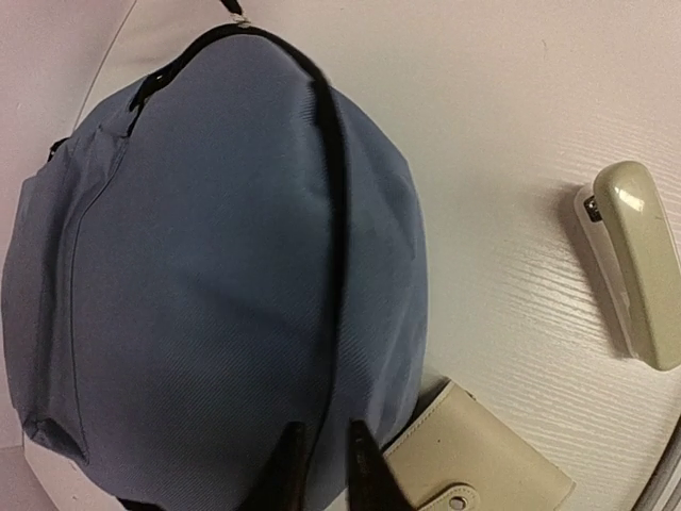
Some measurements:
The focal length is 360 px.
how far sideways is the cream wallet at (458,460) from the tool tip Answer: 7 cm right, approximately.
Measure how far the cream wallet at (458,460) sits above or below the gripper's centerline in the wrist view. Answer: 9 cm down in the tool frame.
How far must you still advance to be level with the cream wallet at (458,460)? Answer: Approx. 4 cm.
